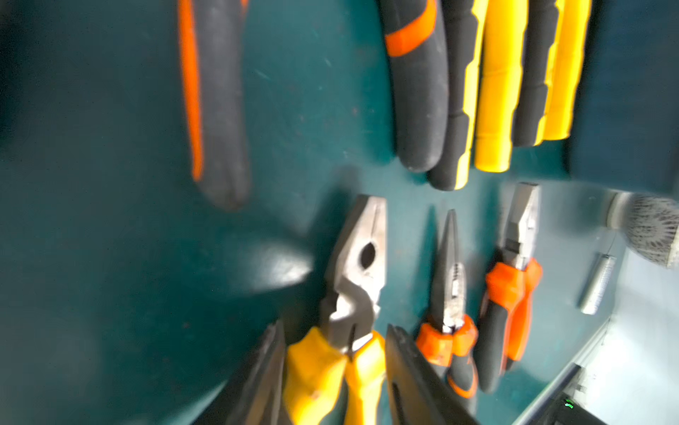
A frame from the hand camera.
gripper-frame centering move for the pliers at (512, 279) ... right by 0.125 m / down by 0.031 m
